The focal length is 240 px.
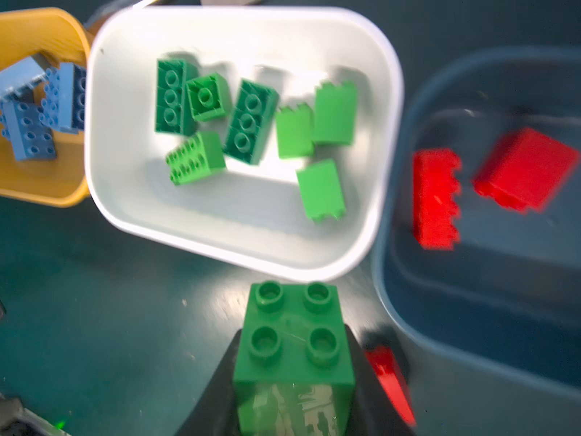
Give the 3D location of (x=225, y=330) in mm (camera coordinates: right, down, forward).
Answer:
(-72, 115, 277)

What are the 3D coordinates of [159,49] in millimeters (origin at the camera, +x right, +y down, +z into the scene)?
(-121, -146, 214)

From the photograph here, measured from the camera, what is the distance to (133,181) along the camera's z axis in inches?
9.33

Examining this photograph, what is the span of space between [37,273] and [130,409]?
0.741 feet

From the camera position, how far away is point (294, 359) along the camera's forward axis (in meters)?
0.073

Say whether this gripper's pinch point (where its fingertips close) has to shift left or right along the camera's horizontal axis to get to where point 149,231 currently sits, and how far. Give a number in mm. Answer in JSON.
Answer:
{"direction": "left", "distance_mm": 114}

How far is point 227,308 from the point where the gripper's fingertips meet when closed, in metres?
0.192

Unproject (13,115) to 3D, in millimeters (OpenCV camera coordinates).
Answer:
(-319, -110, 267)

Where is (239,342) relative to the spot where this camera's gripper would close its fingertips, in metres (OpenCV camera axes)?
(-0.015, -0.005, -0.012)

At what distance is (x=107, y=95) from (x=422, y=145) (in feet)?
0.883

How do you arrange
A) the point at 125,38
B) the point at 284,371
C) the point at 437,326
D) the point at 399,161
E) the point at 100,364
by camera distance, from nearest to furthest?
the point at 284,371 → the point at 399,161 → the point at 437,326 → the point at 125,38 → the point at 100,364

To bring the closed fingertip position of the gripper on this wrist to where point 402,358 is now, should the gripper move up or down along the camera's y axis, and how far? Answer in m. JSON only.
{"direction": "down", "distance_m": 0.073}

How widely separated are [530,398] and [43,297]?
0.572 m

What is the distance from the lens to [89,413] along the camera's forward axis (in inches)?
14.51

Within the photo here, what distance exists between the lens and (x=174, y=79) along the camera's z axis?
0.735 ft

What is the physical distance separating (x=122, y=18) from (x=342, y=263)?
0.788 feet

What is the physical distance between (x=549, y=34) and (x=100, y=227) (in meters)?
0.463

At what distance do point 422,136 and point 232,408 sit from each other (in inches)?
7.93

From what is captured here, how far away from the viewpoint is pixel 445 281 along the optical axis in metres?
0.206

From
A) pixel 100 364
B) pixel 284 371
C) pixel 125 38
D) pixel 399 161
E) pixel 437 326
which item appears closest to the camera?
pixel 284 371

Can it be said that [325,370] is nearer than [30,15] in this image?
Yes

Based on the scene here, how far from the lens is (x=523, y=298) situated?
0.193 m

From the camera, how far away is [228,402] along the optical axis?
0.066m

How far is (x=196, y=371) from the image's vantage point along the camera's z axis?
298mm

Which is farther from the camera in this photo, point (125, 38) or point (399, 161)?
point (125, 38)

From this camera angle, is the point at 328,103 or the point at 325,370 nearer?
the point at 325,370

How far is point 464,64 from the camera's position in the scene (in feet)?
0.416
